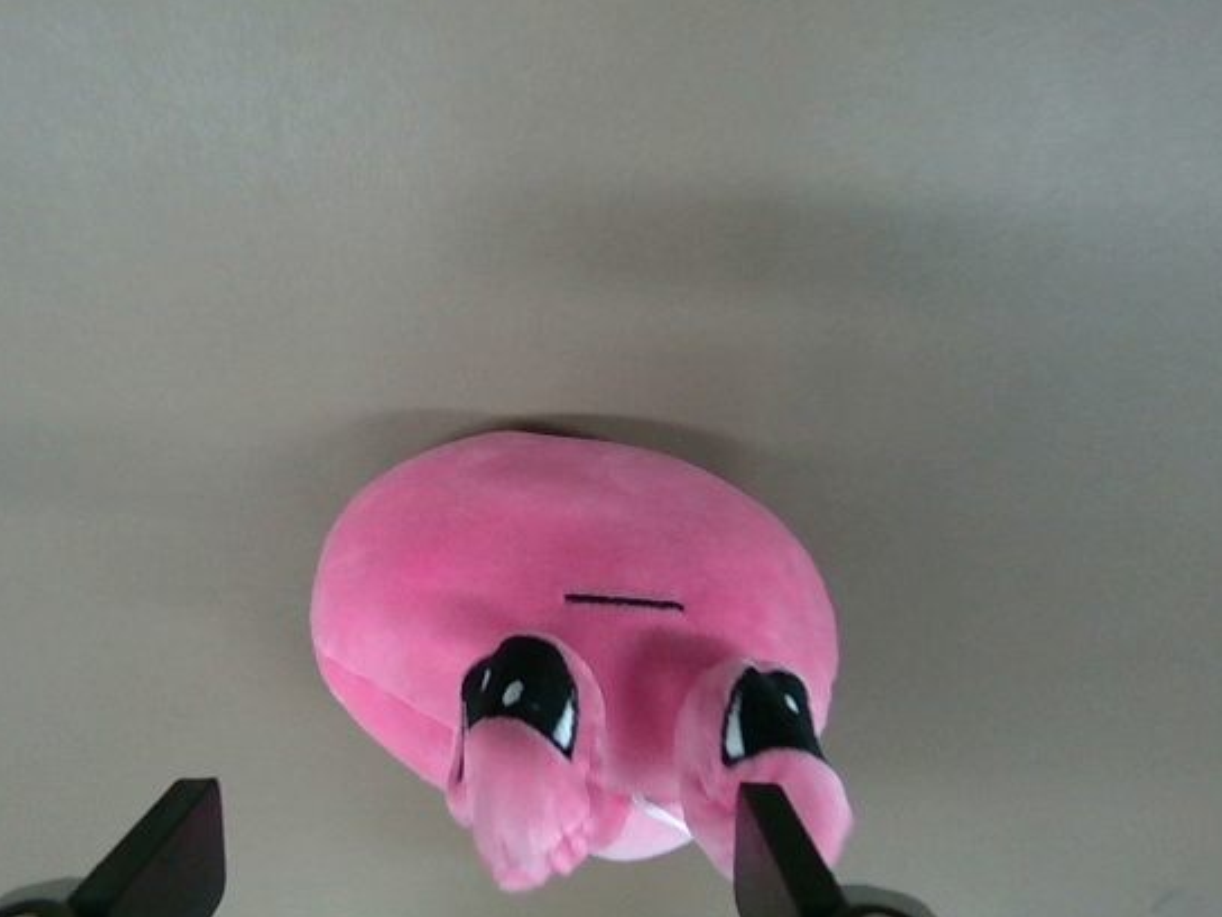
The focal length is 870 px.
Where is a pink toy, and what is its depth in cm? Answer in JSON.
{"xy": [575, 628], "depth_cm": 24.2}
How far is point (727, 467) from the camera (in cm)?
37.1
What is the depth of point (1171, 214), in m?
0.34
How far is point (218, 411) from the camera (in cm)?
35.6
